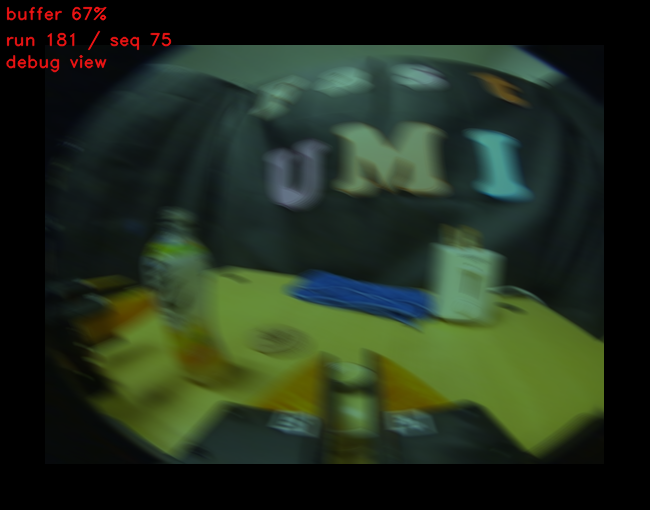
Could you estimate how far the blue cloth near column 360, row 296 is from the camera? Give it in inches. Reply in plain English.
Measured from the camera, the blue cloth near column 360, row 296 is 19.2in away.
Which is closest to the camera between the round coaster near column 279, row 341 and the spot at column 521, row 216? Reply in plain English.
The round coaster near column 279, row 341 and the spot at column 521, row 216 differ in depth, and the closer of them is the round coaster near column 279, row 341.
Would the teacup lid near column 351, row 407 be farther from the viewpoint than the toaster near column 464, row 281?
No.
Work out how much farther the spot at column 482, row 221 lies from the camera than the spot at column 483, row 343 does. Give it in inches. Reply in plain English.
The spot at column 482, row 221 is farther from the camera than the spot at column 483, row 343 by 11.6in.
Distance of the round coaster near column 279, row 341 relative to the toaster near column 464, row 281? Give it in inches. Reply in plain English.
distance from the toaster near column 464, row 281 to the round coaster near column 279, row 341 is roughly 14.3in
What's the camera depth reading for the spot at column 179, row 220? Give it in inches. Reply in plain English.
The spot at column 179, row 220 sits 6.6in from the camera.
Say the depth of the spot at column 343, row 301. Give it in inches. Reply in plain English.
The distance from the camera to the spot at column 343, row 301 is 19.0in.
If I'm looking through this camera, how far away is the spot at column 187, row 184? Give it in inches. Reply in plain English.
The range from the camera to the spot at column 187, row 184 is 37.5in.
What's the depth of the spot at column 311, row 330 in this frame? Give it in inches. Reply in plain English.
Along the camera's viewing axis, the spot at column 311, row 330 is 14.2in out.
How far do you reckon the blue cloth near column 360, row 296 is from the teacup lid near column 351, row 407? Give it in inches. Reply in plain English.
The straight-line distance between the blue cloth near column 360, row 296 and the teacup lid near column 351, row 407 is 15.8in.
